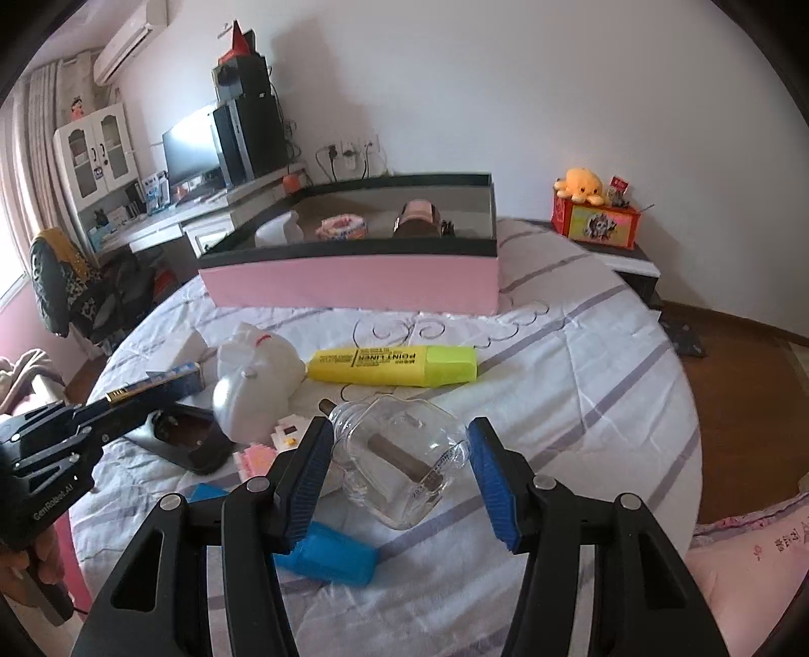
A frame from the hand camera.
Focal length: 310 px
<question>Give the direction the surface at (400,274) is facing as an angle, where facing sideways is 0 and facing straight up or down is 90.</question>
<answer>about 2 degrees</answer>
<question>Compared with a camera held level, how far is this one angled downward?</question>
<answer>about 38 degrees</answer>
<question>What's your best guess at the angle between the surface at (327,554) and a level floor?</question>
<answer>about 7 degrees</answer>
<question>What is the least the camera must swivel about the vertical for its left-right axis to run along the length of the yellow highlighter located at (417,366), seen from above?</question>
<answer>about 7 degrees</answer>
